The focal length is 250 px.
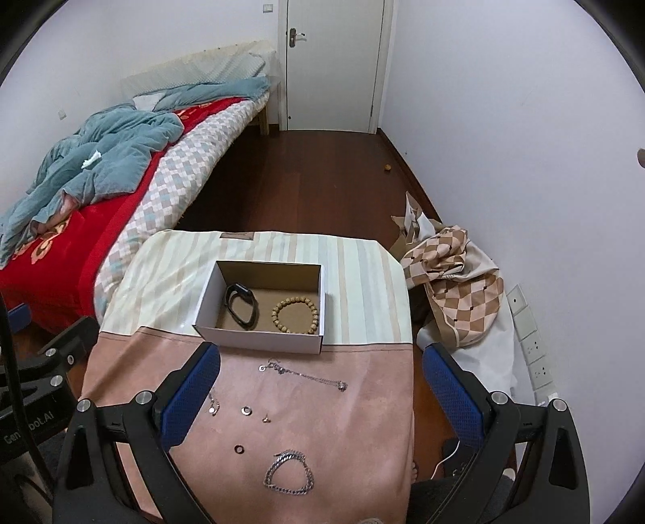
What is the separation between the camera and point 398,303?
42.0 centimetres

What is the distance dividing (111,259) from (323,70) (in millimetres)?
2149

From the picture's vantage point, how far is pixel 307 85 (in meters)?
1.719

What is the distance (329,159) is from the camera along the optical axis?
1.694 metres

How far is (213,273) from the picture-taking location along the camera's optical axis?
1.198ft

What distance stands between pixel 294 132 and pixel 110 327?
7.292 ft

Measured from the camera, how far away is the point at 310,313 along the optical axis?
40.4cm

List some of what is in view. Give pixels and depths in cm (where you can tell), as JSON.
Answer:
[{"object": "white cardboard box", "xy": [258, 337], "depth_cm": 31.7}, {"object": "thin silver chain", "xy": [308, 375]}, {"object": "wooden bead bracelet", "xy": [296, 315]}, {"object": "wall sockets", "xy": [532, 347]}, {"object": "closed white door", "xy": [330, 65], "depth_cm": 156.3}, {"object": "chunky silver chain bracelet", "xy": [289, 478]}]

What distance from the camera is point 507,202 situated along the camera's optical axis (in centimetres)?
66.9

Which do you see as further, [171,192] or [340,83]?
[340,83]

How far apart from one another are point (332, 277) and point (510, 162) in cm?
76.8

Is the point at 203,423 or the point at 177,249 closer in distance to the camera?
the point at 203,423

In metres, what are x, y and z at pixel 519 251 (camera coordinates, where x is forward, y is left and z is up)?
(0.627, -0.661, 0.074)

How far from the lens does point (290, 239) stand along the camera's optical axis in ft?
1.656

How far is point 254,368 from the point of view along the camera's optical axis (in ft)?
1.122

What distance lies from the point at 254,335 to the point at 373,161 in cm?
176.8

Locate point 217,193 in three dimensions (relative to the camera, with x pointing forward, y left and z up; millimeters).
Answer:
(1366, 625, 489)

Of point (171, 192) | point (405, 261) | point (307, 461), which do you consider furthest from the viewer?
point (405, 261)
